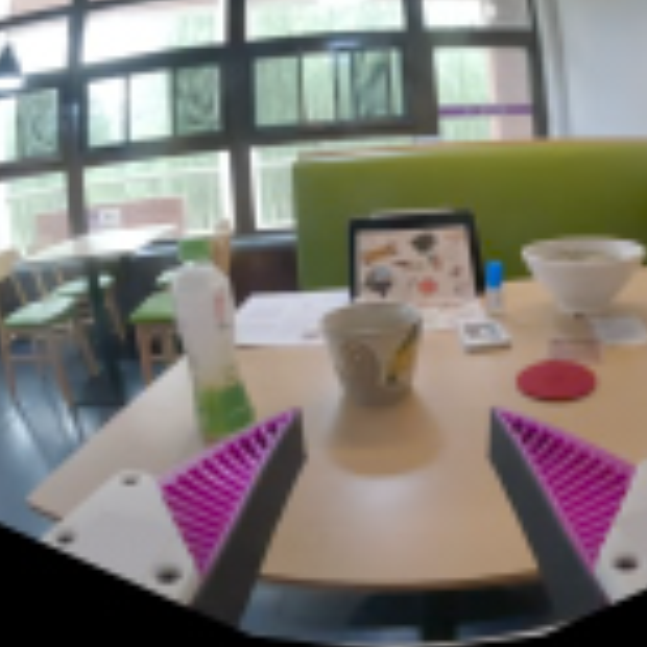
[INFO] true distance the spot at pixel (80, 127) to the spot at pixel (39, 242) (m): 1.0
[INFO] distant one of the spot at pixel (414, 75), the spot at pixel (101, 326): spot at pixel (414, 75)
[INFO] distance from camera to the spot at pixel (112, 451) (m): 0.4
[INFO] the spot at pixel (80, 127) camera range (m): 3.0
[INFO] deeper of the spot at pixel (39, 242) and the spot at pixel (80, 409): spot at pixel (39, 242)
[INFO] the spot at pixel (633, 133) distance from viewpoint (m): 1.8
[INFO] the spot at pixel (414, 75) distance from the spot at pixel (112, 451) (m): 3.3
